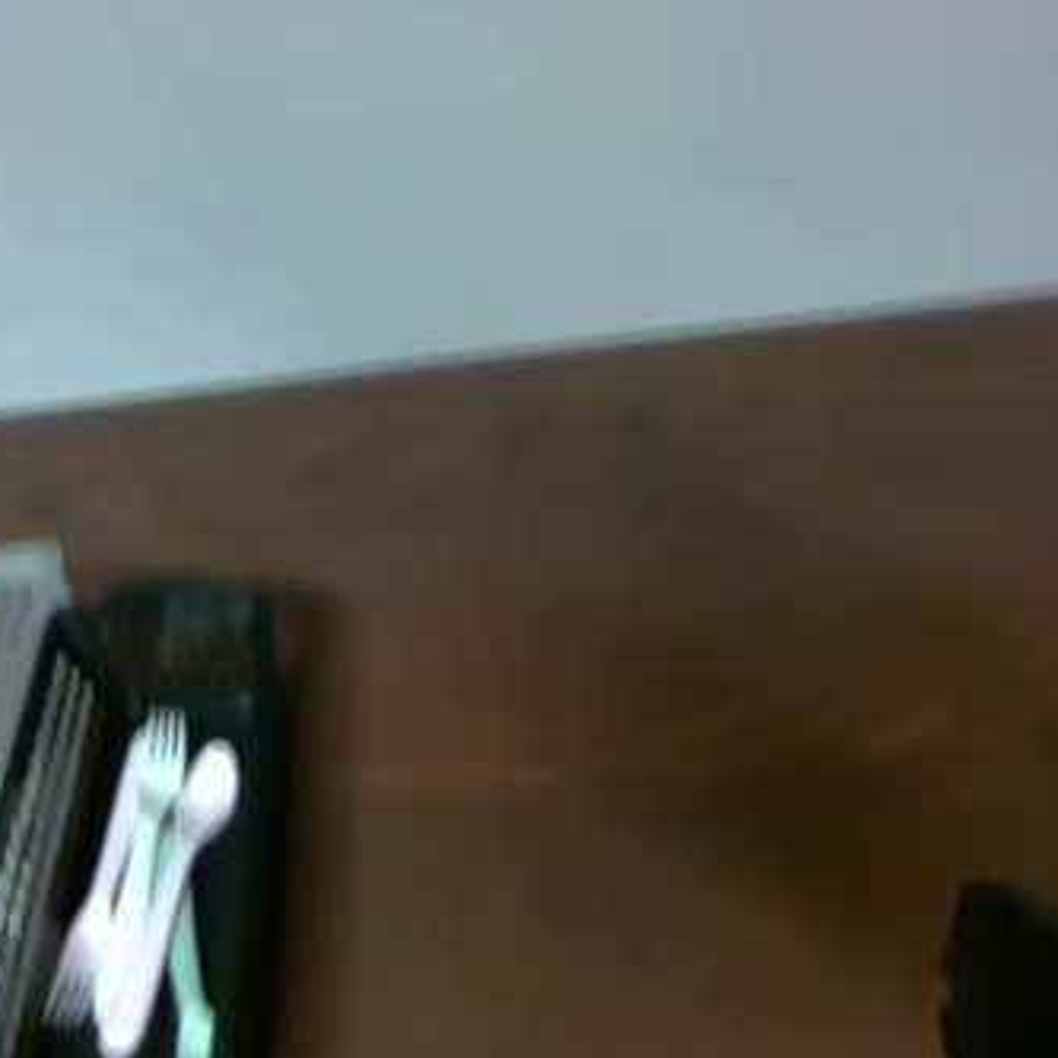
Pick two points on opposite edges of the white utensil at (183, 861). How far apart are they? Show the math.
True size ≈ 15.6 cm
Edge pixels: (105, 1056), (227, 752)
Size in the image = √((227 - 105)² + (1056 - 752)²) = 328 px
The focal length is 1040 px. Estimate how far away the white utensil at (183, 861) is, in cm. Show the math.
Depth = focal length · true size / size in the image = 1040 · 15.6 / 328 = 49.5 cm
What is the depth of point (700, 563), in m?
0.618
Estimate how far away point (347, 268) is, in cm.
69.8
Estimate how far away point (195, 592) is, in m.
0.540
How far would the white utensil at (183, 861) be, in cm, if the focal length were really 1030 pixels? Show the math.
Depth = focal length · true size / size in the image = 1030 · 15.6 / 328 = 49.0 cm
